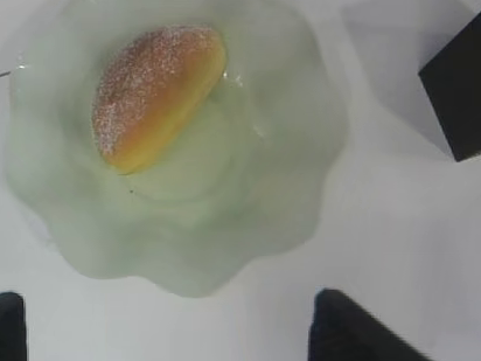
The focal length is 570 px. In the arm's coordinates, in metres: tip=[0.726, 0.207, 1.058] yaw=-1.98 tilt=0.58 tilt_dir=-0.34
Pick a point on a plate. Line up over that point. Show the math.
Plate: at (64, 236)
Going straight down, the gripper lands at: (179, 311)
Gap right in the picture ≈ -0.071 m
Gap up in the picture ≈ 0.046 m
Picture right, in the arm's axes = (cos(yaw), sin(yaw)) = (cos(-1.98), sin(-1.98)) = (-0.398, -0.917)
Picture up, in the arm's axes = (-sin(yaw), cos(yaw)) = (0.917, -0.398)
Move = gap right × picture right + gap up × picture up = -0.071 × (-0.398, -0.917) + 0.046 × (0.917, -0.398) = (0.070, 0.047) m
Target = tip + move = (0.726, 0.207) + (0.070, 0.047) = (0.796, 0.254) m
Length of the move = √(0.070² + 0.047²) = 0.084 m
Lined up to begin with (within 0.02 m)? 0.084 ≥ 0.02, so no
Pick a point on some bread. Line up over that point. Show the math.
Bread: at (157, 95)
Going straight down, the gripper lands at: (179, 311)
Gap right in the picture ≈ -0.013 m
Gap up in the picture ≈ 0.134 m
Picture right, in the arm's axes = (cos(yaw), sin(yaw)) = (cos(-1.98), sin(-1.98)) = (-0.398, -0.917)
Picture up, in the arm's axes = (-sin(yaw), cos(yaw)) = (0.917, -0.398)
Move = gap right × picture right + gap up × picture up = -0.013 × (-0.398, -0.917) + 0.134 × (0.917, -0.398) = (0.128, -0.041) m
Target = tip + move = (0.726, 0.207) + (0.128, -0.041) = (0.854, 0.166) m
Length of the move = √(0.128² + (-0.041)²) = 0.134 m
Lined up to begin with (within 0.02 m)? 0.134 ≥ 0.02, so no
